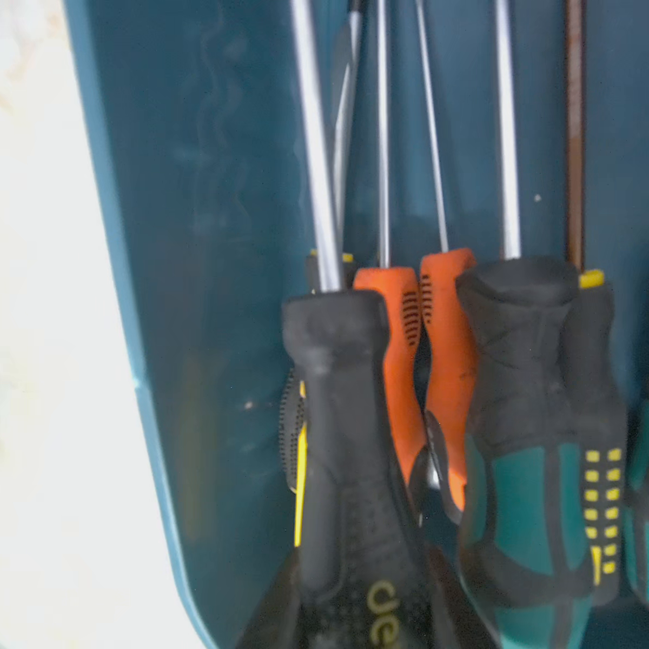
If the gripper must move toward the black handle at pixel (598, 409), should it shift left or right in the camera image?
right
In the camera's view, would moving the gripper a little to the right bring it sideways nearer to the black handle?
yes
